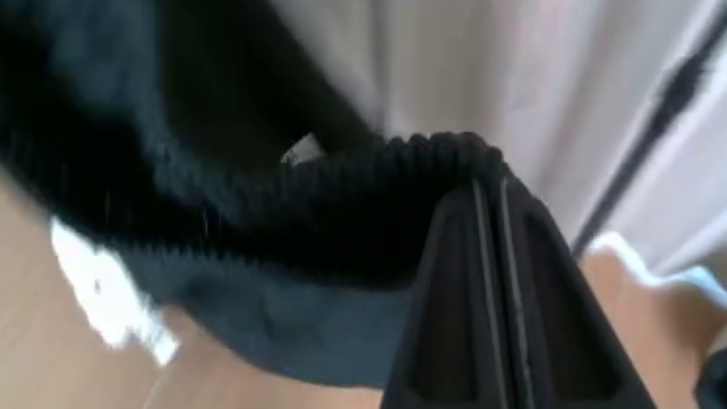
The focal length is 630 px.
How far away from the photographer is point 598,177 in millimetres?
1043

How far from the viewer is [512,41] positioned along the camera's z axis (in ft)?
2.776

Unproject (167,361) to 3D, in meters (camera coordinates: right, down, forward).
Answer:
(-0.379, 0.310, 1.283)

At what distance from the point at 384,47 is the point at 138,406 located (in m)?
0.827

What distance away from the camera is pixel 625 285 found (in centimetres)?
130.0

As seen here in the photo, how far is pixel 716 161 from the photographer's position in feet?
3.104

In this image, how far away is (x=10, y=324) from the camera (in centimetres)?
133.7

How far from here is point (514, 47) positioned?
855mm

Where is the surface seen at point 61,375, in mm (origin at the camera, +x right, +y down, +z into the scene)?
(-579, 332, 1283)

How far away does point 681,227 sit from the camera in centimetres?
110.3

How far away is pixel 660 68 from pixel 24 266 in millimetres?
1280

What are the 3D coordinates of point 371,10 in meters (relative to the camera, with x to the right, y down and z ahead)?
(0.015, -0.268, 0.892)

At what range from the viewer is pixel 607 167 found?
3.295ft

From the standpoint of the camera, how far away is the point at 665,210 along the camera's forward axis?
111.7cm

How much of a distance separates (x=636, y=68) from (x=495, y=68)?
0.203 meters
